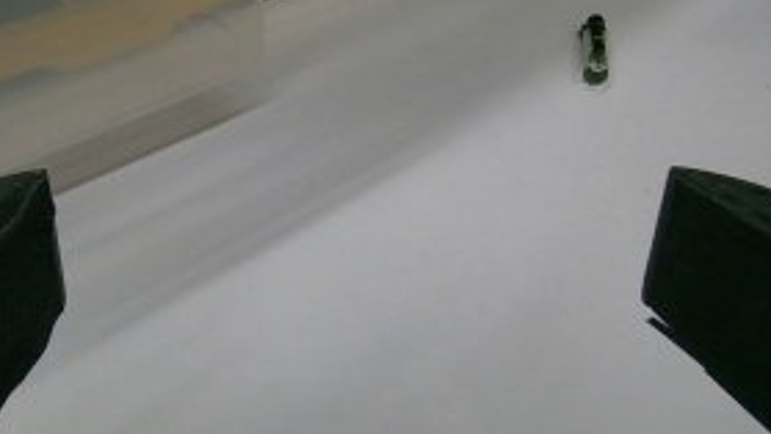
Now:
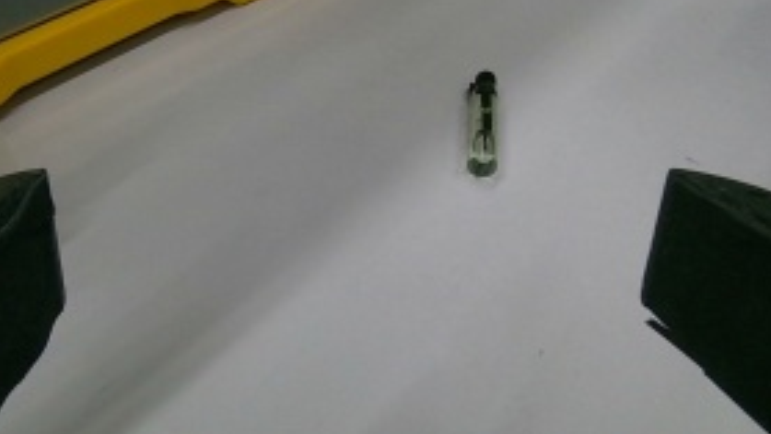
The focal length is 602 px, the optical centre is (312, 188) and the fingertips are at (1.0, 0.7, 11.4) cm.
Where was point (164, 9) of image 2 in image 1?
out of view
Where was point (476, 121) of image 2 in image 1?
[590, 46]
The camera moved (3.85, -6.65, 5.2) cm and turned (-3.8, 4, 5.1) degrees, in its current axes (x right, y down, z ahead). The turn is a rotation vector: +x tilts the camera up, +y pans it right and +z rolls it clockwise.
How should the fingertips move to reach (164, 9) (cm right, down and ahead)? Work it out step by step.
Same point in image 1: out of view, so can't triangulate
Depth ≈ 26.4 cm
Right of the camera = (x - centre x) × depth / focal length = (164 - 312) × 26.4 / 602 = -6.5 cm
Down from the camera = (y - centre y) × depth / focal length = (9 - 188) × 26.4 / 602 = -7.8 cm
From the fingertips = (right, down, depth) - fingertips = (-6.5, -7.8, 26.4) - (1.0, 0.7, 11.4) = (-7.5, -8.5, 15.0) cm
Is that point where the fingertips would close? no
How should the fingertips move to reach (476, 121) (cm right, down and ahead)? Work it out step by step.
Same point in image 1: (590, 46)
Lens distortion: small
Corrected for the turn = (590, 46) rotated by (3.8, -4, -5.1) degrees = (530, -14)
Parallax in y = -14 - 121 = -135 px
Pixels from centre = -14 - 188 = -202 px
Depth = (focal length × move down - pixels from centre × move ahead) / parallax = (602 × (-6.65) - (-202) × 5.2) / (-135) = (-4003.3 - (-1050.4)) / (-135) = -2952.9 / (-135) = 21.9 cm
Right of the camera = (x - centre x) × depth / focal length = (476 - 312) × 21.9 / 602 = 6.0 cm
Down from the camera = (y - centre y) × depth / focal length = (121 - 188) × 21.9 / 602 = -2.4 cm
From the fingertips = (right, down, depth) - fingertips = (6.0, -2.4, 21.9) - (1.0, 0.7, 11.4) = (5.0, -3.1, 10.5) cm
Is that point where the fingertips would close? no
